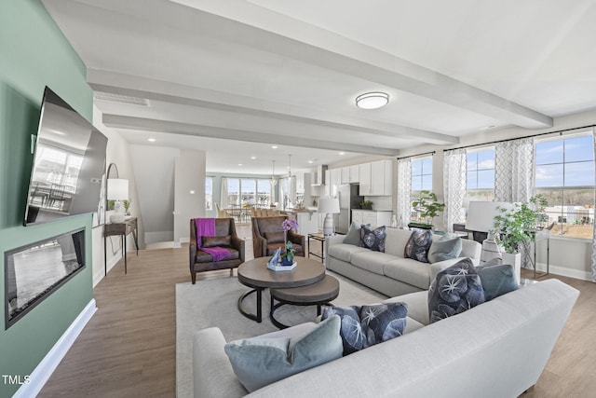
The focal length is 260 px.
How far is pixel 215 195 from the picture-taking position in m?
13.8

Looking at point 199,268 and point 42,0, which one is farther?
point 199,268

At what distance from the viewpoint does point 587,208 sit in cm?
410

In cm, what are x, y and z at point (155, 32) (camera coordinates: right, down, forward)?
(-115, -134, 209)

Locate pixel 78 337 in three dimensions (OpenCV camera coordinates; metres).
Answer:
(-2.01, 1.27, 2.38)

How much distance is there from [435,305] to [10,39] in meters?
2.98

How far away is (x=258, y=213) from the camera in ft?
28.7

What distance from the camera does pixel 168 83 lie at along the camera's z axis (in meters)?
2.95

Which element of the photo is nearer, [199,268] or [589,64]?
[589,64]

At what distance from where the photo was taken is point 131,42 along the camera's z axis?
222 centimetres

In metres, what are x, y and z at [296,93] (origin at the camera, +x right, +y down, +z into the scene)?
(-0.02, -1.32, 3.27)

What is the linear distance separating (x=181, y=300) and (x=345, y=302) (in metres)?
2.01

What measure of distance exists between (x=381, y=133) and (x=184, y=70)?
11.4 ft

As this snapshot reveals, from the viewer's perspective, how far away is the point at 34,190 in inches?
63.9

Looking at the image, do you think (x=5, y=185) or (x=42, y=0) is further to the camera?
(x=42, y=0)

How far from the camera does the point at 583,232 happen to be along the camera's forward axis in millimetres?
4133

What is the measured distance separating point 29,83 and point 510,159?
6402 mm

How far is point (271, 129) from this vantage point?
4.93m

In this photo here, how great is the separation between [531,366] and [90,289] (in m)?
3.97

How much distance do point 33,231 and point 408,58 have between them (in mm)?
3335

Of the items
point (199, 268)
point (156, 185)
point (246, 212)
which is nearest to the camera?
point (199, 268)

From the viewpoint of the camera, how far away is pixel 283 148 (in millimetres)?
7043

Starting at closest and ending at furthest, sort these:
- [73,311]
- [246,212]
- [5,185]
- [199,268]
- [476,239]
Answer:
[5,185] < [73,311] < [199,268] < [476,239] < [246,212]
